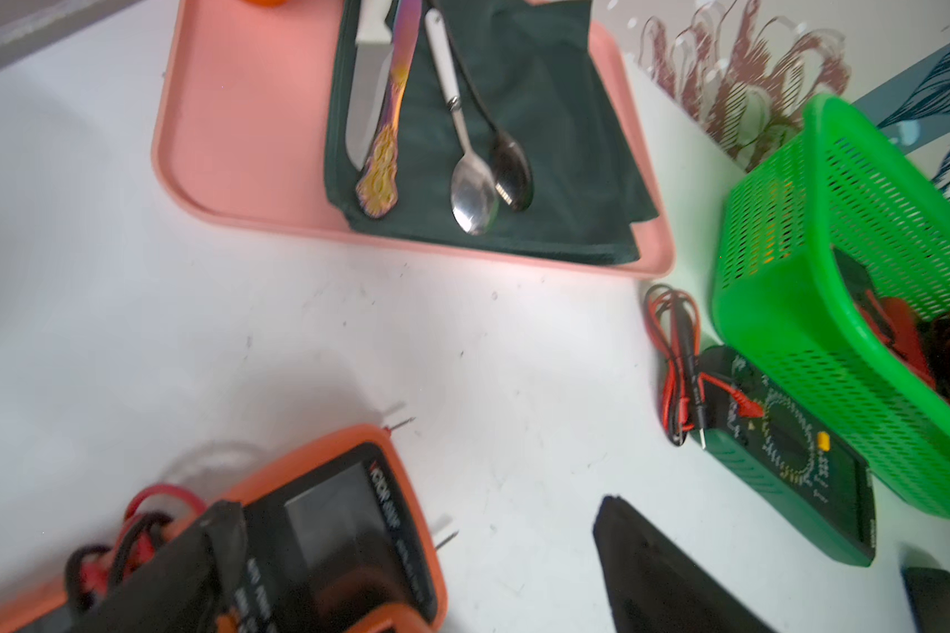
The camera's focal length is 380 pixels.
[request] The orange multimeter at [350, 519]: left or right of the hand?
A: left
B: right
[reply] A: left
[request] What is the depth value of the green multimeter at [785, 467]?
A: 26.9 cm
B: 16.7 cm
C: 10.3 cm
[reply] A: 26.9 cm
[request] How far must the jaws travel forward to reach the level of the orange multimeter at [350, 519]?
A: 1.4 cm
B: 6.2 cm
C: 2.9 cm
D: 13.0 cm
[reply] C: 2.9 cm
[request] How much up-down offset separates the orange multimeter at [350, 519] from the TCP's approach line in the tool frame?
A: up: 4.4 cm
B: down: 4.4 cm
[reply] B: down: 4.4 cm
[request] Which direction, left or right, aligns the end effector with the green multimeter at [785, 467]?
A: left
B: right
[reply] B: right
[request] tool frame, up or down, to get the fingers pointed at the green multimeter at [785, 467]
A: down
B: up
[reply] A: down
